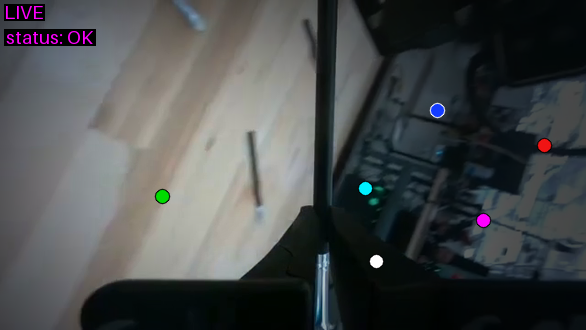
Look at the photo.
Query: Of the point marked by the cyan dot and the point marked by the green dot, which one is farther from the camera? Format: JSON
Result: {"result": "point marked by the cyan dot"}
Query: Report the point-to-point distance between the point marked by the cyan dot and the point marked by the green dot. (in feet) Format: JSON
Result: {"result_ft": 9.2}
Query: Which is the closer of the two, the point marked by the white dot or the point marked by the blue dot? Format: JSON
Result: {"result": "point marked by the white dot"}
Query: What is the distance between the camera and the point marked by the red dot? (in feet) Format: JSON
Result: {"result_ft": 9.7}
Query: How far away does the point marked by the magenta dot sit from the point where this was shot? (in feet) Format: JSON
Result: {"result_ft": 9.8}
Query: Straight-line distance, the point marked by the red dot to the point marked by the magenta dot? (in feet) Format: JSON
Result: {"result_ft": 3.2}
